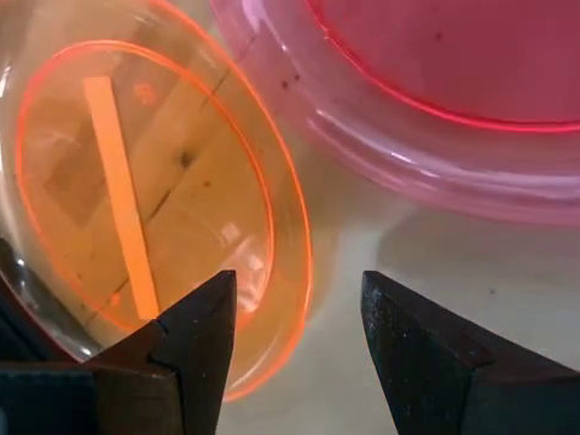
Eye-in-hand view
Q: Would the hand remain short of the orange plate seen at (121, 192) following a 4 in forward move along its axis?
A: No
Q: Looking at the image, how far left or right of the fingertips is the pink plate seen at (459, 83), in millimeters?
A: 34 right
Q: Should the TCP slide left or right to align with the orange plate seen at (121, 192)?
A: left
